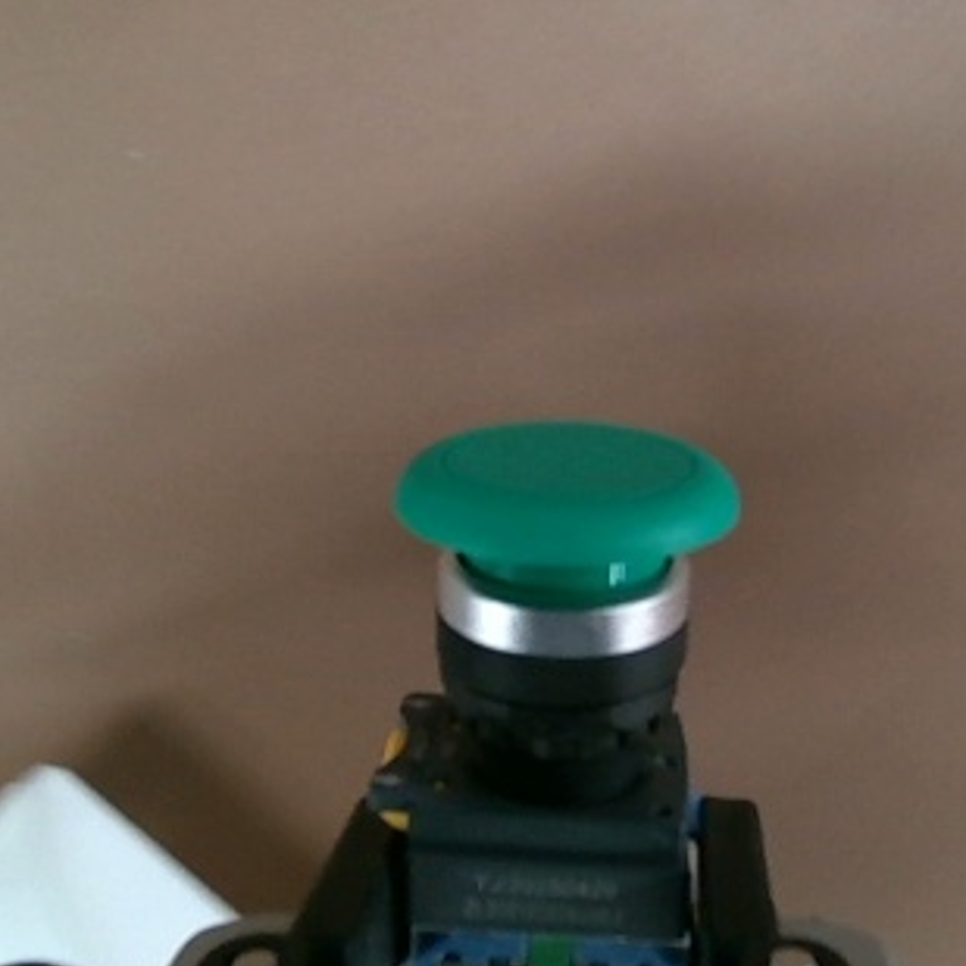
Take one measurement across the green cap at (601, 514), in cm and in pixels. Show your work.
True span ≈ 4.0 cm
Edge pixels: (398, 514), (736, 514)
Span in the image = 736 − 398 = 338 px
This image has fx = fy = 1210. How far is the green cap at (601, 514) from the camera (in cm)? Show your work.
Distance = focal length × true span ÷ span in the image = 1210 × 4.0 ÷ 338 = 14.3 cm
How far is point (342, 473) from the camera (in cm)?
39.0
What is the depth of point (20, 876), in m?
0.376
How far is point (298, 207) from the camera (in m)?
0.366
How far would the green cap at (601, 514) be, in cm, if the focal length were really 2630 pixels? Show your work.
Distance = focal length × true span ÷ span in the image = 2630 × 4.0 ÷ 338 = 31.1 cm
